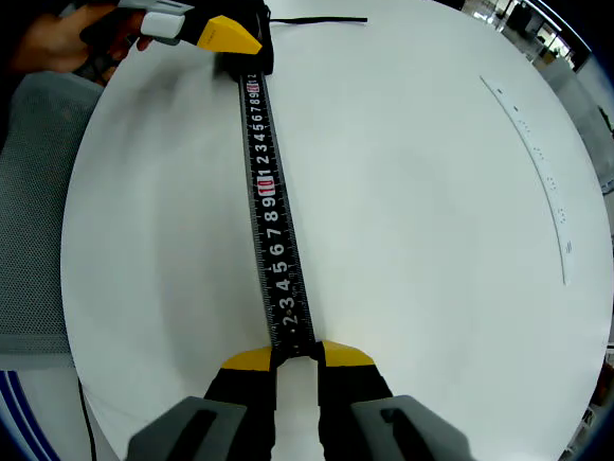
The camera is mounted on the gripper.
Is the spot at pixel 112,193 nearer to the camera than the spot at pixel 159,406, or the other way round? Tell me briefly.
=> The spot at pixel 159,406, by the look of it.
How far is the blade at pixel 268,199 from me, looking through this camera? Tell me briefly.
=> It's roughly 12.4 cm from the lens.
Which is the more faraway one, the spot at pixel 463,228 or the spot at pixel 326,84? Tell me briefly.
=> I'd go with the spot at pixel 326,84.
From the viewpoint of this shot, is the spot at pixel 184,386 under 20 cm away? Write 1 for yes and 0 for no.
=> 1
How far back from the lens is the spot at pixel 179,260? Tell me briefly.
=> Depth: 13.2 cm.
